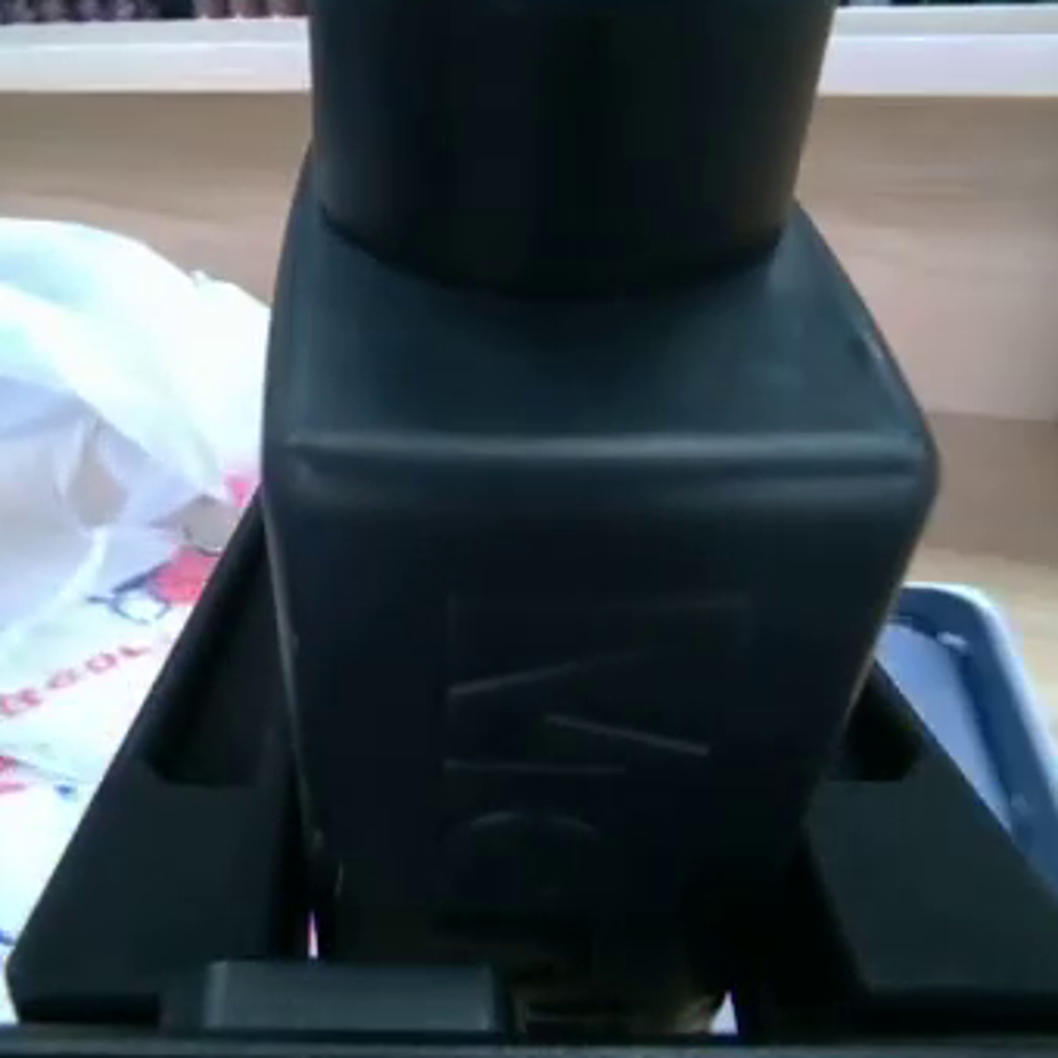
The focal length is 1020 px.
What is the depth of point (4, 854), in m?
0.244
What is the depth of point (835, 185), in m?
0.457
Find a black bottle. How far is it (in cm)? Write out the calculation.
Location: (602, 462)
Edges: (266, 494), (931, 494)
Size in the image = 931 - 266 = 665 px
Real size ≈ 3.5 cm
Depth = focal length × real size / size in the image = 1020 × 3.5 / 665 = 5.4 cm
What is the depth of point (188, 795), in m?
0.077
